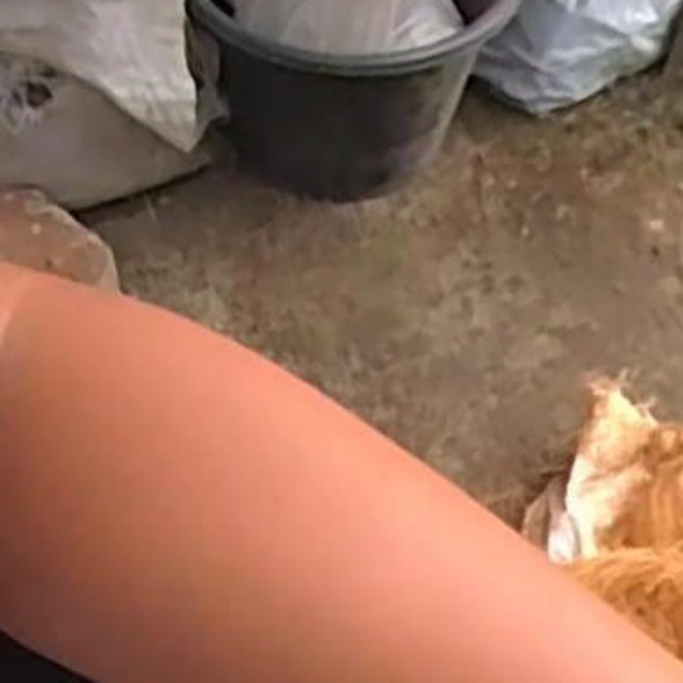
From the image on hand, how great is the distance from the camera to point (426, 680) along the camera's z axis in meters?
0.285

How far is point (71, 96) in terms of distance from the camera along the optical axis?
0.992 metres

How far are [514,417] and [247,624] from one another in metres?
0.796

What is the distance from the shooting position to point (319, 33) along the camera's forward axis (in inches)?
42.08

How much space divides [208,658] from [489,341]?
82.3 centimetres

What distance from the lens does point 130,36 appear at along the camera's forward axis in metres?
0.996

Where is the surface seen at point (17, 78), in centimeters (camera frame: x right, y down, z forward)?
(-26.1, -21.1, 99.1)

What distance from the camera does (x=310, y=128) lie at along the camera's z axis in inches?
43.29

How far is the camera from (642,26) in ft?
4.164

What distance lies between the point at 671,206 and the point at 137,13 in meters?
0.541

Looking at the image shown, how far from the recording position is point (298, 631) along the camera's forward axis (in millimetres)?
288

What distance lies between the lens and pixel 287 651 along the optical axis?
0.289m

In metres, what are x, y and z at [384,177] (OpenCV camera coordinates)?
(0.038, -0.149, 1.143)

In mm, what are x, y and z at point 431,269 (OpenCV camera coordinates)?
(82, -66, 1158)

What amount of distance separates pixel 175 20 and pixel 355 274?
0.284m

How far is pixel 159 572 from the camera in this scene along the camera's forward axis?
0.289 m
